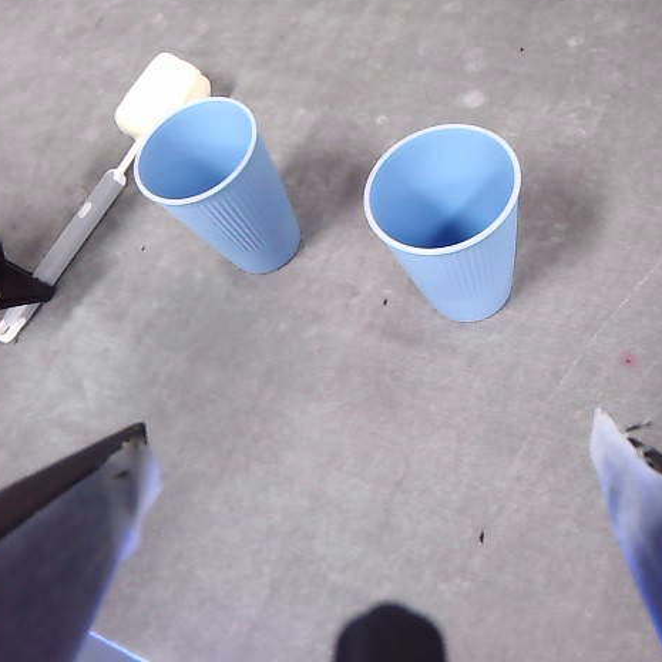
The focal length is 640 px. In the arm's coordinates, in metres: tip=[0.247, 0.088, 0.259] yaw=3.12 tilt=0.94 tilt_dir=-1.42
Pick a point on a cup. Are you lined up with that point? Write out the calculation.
Cup: pixel (443, 191)
Spot straight below the gripper: (480, 604)
Gap right in the picture ≈ 0.001 m
Gap up in the picture ≈ 0.221 m
Picture right, in the arm's axes = (cos(yaw), sin(yaw)) = (cos(3.12), sin(3.12)) = (-1.000, 0.022)
Picture up, in the arm's axes = (-sin(yaw), cos(yaw)) = (-0.022, -1.000)
Move = gap right × picture right + gap up × picture up = 0.001 × (-1.000, 0.022) + 0.221 × (-0.022, -1.000) = (-0.006, -0.221) m
New position = tip + move = (0.247, 0.088) + (-0.006, -0.221) = (0.241, -0.133) m
Distance to move = √((-0.006)² + (-0.221)²) = 0.221 m
Lined up (within 0.02 m)? 0.221 ≥ 0.02, so no
